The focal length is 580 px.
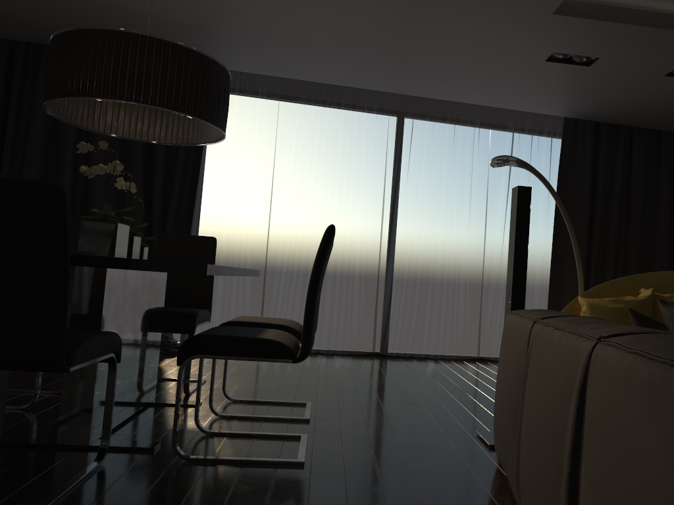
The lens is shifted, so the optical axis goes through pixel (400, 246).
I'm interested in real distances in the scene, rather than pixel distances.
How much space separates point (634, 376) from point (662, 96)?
4.70m

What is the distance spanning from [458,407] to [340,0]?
267 cm

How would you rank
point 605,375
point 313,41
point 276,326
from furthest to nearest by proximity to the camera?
point 313,41
point 276,326
point 605,375

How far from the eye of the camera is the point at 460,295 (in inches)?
234

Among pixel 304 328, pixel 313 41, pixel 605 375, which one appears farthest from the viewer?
pixel 313 41

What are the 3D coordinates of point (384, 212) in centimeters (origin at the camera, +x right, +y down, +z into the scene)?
(-17, -35, 580)

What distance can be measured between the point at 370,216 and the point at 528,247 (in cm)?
173

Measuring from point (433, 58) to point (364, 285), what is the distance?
7.56 ft

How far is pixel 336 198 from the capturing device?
5.69 meters

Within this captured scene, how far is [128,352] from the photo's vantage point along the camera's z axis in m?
2.66

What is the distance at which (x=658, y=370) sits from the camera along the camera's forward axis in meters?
0.86

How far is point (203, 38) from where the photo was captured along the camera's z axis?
443 centimetres

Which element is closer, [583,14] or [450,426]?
[450,426]

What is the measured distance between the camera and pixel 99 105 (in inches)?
99.4

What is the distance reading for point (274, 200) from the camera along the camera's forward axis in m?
5.56

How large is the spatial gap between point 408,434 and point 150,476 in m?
1.24

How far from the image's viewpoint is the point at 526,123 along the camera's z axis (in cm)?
619

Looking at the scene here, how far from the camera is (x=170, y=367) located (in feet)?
14.0

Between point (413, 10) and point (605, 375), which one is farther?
point (413, 10)

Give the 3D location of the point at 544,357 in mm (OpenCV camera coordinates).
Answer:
(398, 306, 1601)

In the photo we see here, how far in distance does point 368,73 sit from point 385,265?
1887 millimetres

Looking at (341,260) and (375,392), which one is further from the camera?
(341,260)

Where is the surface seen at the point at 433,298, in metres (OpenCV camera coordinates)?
(0.33, 0.53, 5.90)
